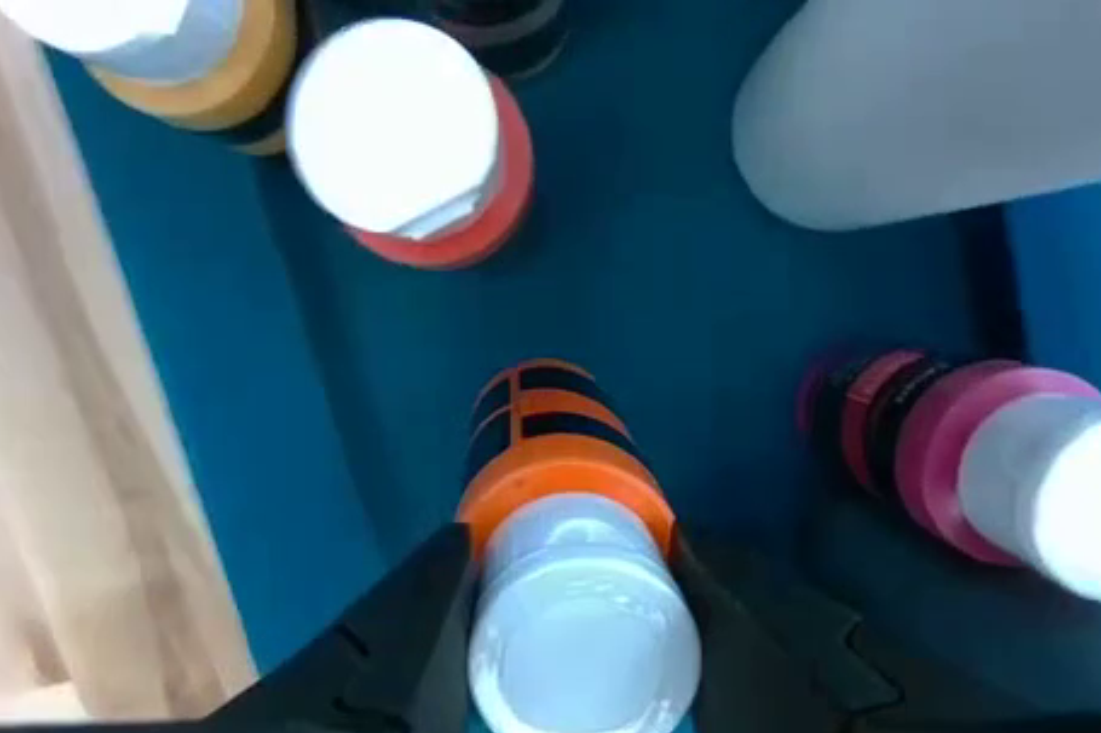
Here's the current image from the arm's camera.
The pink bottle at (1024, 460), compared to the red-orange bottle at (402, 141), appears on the right side in the image.
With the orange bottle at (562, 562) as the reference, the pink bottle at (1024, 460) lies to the right in the picture.
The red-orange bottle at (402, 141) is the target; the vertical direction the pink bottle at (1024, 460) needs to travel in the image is up.
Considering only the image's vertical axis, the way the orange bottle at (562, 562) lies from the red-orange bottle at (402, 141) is down.
